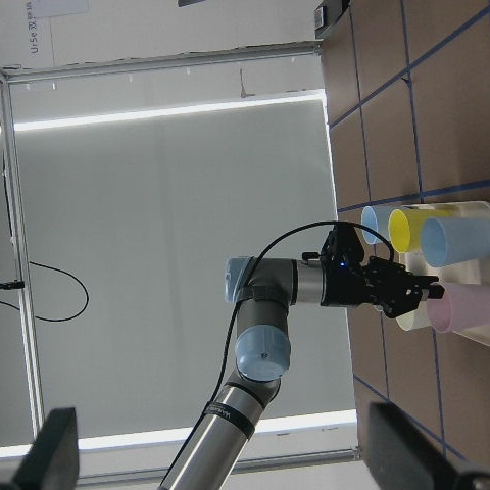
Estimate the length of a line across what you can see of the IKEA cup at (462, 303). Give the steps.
Physical span ≈ 6.9 cm
Endpoints: (462, 284), (462, 329)
Span in the image = 329 − 284 = 45 px
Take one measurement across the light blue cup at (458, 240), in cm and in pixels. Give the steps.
Physical span ≈ 6.5 cm
Endpoints: (458, 217), (458, 261)
Span in the image = 261 − 217 = 44 px
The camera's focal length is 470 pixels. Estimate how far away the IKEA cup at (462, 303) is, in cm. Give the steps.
Depth = focal length × physical span / span in the image = 470 × 6.9 / 45 = 72.1 cm
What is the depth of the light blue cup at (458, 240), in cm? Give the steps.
Depth = focal length × physical span / span in the image = 470 × 6.5 / 44 = 69.4 cm
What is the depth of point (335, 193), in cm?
136.3
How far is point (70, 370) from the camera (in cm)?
236.8
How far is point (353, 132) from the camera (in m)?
1.182
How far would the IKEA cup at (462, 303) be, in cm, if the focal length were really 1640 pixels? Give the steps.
Depth = focal length × physical span / span in the image = 1640 × 6.9 / 45 = 251.5 cm
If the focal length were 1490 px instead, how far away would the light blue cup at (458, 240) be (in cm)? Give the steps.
Depth = focal length × physical span / span in the image = 1490 × 6.5 / 44 = 220.1 cm
